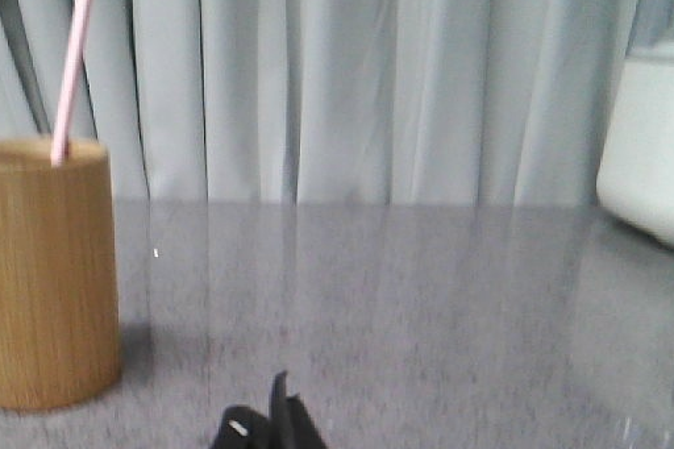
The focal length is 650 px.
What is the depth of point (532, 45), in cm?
70.3
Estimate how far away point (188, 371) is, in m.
0.390
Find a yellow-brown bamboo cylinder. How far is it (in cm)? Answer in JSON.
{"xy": [34, 225], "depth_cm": 31.4}
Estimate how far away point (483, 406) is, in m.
0.357
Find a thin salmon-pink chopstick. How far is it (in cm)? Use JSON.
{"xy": [69, 96], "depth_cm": 37.5}
